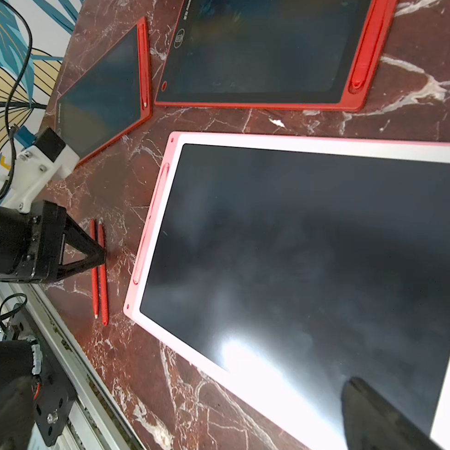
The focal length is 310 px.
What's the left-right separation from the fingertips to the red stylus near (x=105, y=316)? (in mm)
Roughly 92 millimetres to the left for the red stylus near (x=105, y=316).
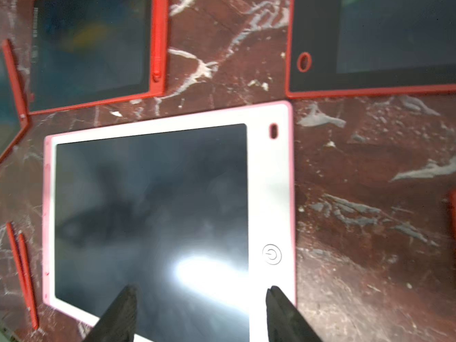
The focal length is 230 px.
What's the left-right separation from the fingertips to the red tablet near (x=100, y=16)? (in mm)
Roughly 105 millimetres to the left for the red tablet near (x=100, y=16).
